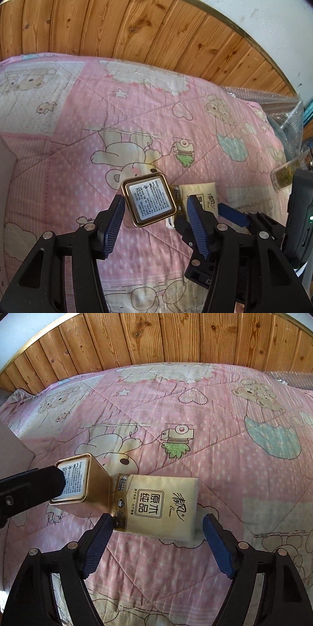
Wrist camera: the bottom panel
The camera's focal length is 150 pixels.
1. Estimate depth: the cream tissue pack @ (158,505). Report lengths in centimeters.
11.7 centimeters, roughly.
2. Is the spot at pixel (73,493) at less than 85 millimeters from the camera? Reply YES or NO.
NO
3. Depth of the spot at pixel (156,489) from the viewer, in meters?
Looks like 0.123 meters.
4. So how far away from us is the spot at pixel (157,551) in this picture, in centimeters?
It's roughly 12.1 centimeters from the lens.
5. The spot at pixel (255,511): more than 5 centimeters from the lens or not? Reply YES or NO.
YES
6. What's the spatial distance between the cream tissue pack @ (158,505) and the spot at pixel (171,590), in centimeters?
roughly 8.2 centimeters
